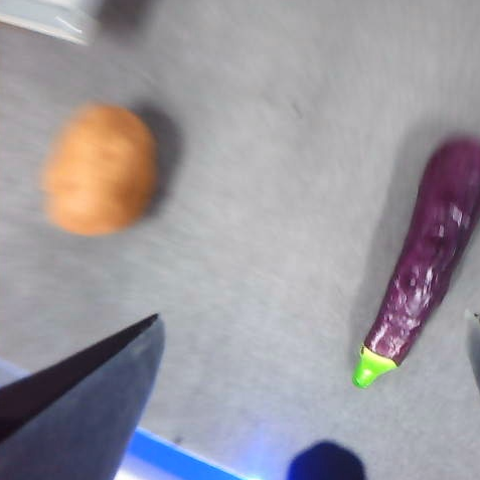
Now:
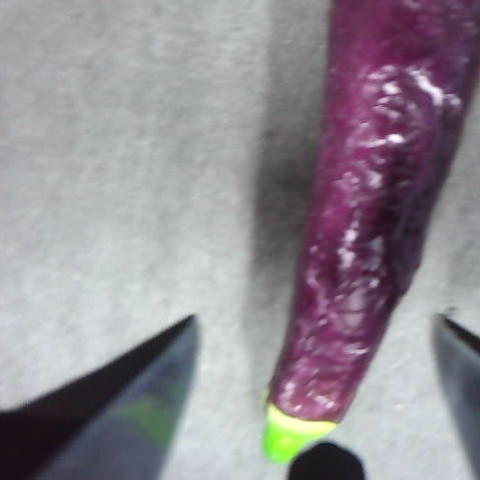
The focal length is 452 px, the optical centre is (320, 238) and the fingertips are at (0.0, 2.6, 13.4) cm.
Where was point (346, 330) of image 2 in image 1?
[410, 312]
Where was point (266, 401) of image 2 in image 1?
[361, 348]
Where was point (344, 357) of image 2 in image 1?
[406, 327]
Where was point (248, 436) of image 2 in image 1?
[342, 377]
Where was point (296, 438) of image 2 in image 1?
[374, 370]
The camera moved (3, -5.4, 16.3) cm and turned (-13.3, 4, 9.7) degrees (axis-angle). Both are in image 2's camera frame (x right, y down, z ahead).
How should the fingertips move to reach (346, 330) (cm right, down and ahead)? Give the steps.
Match in image 1: (410, 312)
Lens distortion: small
With the camera's turn undone = (410, 312) rotated by (13.3, -4, -9.7) degrees = (379, 193)
Shift in y = 193 − 330 = -137 px
Pixels from centre = 193 − 238 = -45 px
Depth = (focal length × move down − pixels from centre × move ahead) / shift = (452 × (-5.4) − (-45) × 16.3) / (-137) = (-2440.8 − (-733.5)) / (-137) = -1707.3 / (-137) = 12.5 cm
Right of the camera = (x − centre x) × depth / focal length = (346 − 320) × 12.5 / 452 = 0.7 cm
Down from the camera = (y − centre y) × depth / focal length = (330 − 238) × 12.5 / 452 = 2.5 cm
Offset = (right, down, depth) − fingertips = (0.7, 2.5, 12.5) − (0.0, 2.6, 13.4) = (0.7, -0.1, -0.9) cm
Is that point where the fingertips would close? yes
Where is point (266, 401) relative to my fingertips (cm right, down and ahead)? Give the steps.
Match in image 1: (361, 348)
Lens distortion: small
With the camera's turn undone = (361, 348) rotated by (13.3, -4, -9.7) degrees = (337, 236)
Shift in y = 236 − 401 = -165 px
Pixels from centre = 236 − 238 = -2 px
Depth = (focal length × move down − pixels from centre × move ahead) / shift = (452 × (-5.4) − (-2) × 16.3) / (-165) = (-2440.8 − (-32.6)) / (-165) = -2408.2 / (-165) = 14.6 cm
Right of the camera = (x − centre x) × depth / focal length = (266 − 320) × 14.6 / 452 = -1.7 cm
Down from the camera = (y − centre y) × depth / focal length = (401 − 238) × 14.6 / 452 = 5.3 cm
Offset = (right, down, depth) − fingertips = (-1.7, 5.3, 14.6) − (0.0, 2.6, 13.4) = (-1.7, 2.7, 1.2) cm
Is that point where the fingertips would close? no
